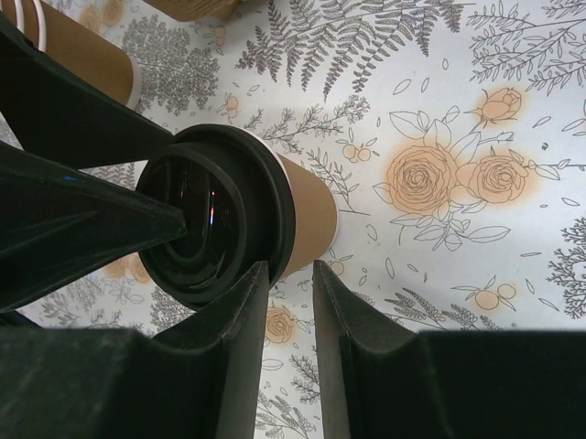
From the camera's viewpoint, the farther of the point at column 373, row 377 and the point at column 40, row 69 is the point at column 40, row 69.
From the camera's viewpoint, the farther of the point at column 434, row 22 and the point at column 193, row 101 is the point at column 193, row 101.
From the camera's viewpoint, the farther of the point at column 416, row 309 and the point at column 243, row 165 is the point at column 416, row 309.
